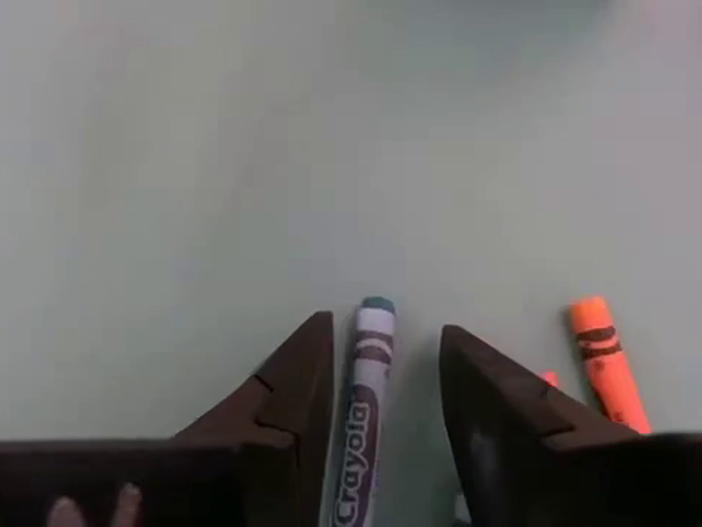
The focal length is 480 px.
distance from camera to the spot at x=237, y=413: 6.4 cm
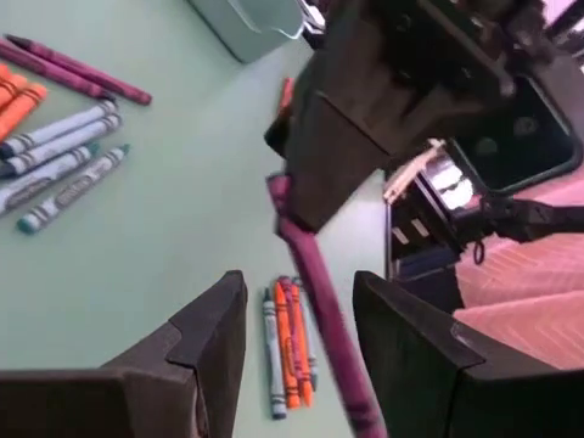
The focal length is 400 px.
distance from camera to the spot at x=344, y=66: 14.4 cm
